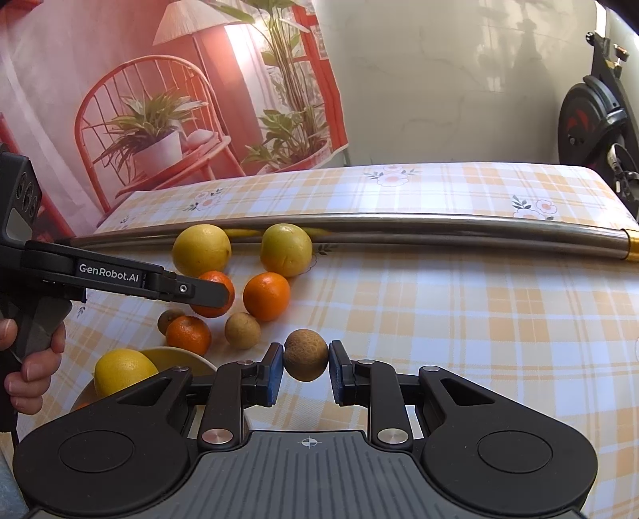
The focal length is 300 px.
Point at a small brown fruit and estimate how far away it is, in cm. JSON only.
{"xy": [304, 346], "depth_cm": 13.1}
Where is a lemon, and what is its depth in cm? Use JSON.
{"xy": [203, 247], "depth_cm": 26.2}
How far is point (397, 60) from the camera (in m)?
0.911
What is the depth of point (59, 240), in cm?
50.6
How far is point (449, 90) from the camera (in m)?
0.936
